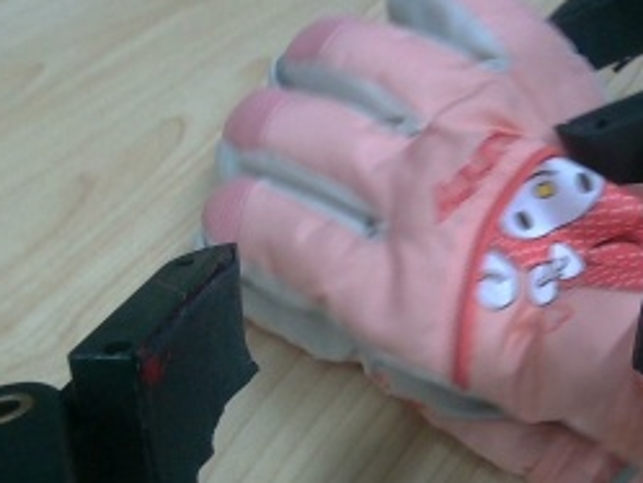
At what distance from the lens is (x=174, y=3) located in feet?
0.91

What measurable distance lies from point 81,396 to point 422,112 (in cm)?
10.1

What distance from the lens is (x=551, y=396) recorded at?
0.10m

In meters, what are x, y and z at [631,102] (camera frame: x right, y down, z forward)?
(0.072, -0.032, 0.123)

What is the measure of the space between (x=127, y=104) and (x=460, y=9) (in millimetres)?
145

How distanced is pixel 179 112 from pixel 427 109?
13.0 centimetres

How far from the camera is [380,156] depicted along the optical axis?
13.8cm

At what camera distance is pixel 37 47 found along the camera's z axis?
257 mm

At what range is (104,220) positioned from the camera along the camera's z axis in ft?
0.68

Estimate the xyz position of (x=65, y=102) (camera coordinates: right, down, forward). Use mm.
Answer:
(-101, -55, 240)

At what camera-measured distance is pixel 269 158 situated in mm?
153

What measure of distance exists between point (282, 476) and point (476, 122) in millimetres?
111

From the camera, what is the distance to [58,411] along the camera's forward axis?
0.07 metres

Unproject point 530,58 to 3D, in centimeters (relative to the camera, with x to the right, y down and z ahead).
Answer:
(5.4, -4.7, 14.1)

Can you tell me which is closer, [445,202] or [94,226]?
[445,202]

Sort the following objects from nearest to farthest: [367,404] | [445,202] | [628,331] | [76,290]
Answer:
[628,331] → [445,202] → [367,404] → [76,290]

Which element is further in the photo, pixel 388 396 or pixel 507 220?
pixel 388 396

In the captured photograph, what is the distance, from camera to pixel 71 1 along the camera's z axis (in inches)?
10.81

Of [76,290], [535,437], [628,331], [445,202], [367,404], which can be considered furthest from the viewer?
[76,290]

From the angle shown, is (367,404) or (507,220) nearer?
(507,220)

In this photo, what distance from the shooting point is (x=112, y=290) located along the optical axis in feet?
0.63

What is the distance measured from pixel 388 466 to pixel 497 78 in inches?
4.42
